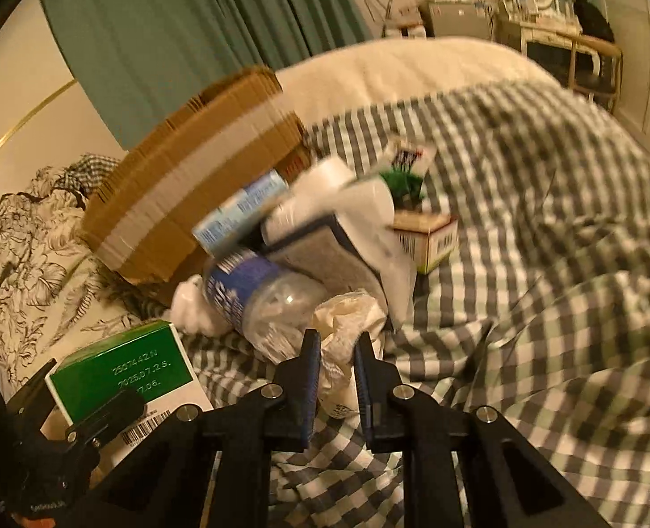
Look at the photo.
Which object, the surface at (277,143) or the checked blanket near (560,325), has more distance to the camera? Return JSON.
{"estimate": "surface at (277,143)"}
